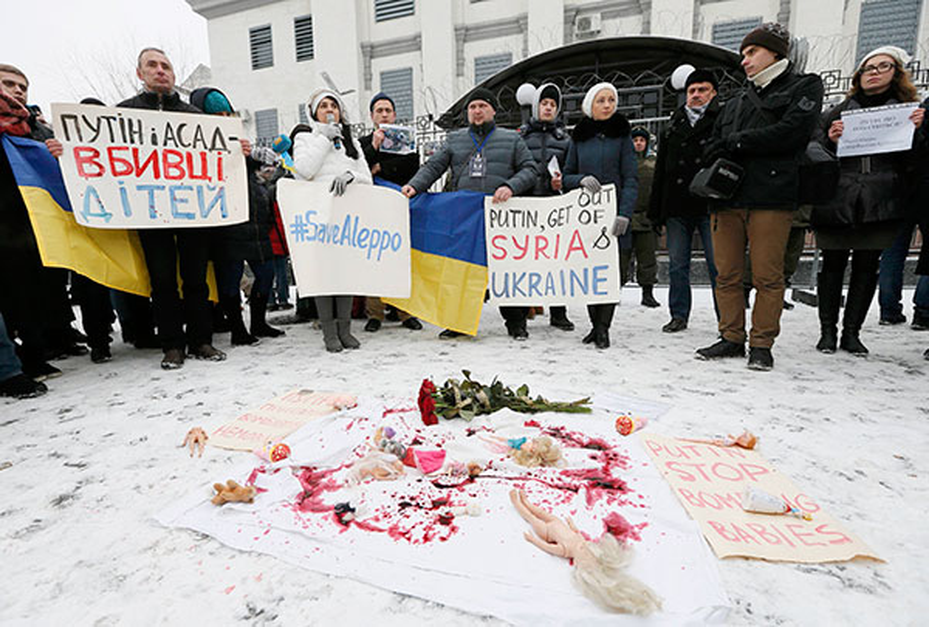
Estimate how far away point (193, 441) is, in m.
2.170
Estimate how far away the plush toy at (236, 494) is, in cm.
164.5
